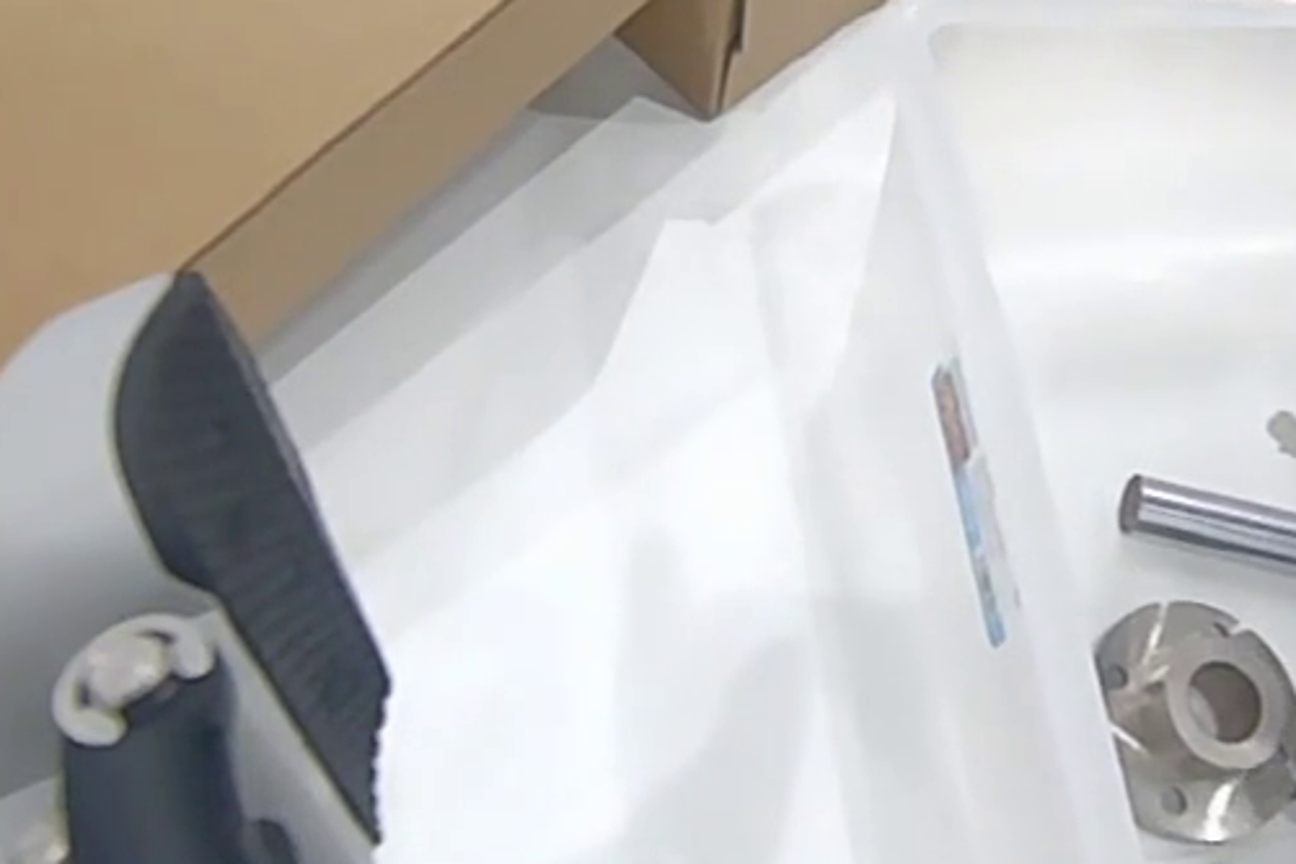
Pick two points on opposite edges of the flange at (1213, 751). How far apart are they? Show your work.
True size ≈ 5.6 cm
Edges: (1175, 602), (1238, 845)
Apparent size = √((1238 - 1175)² + (845 - 602)²) = 251 px
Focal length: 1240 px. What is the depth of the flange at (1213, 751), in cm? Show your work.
Distance = focal length · true size / apparent size = 1240 · 5.6 / 251 = 27.7 cm
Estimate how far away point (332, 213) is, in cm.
27.8
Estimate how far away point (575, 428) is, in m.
0.310
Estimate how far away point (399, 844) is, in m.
0.260
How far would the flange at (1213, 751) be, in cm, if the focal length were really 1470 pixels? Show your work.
Distance = focal length · true size / apparent size = 1470 · 5.6 / 251 = 32.8 cm
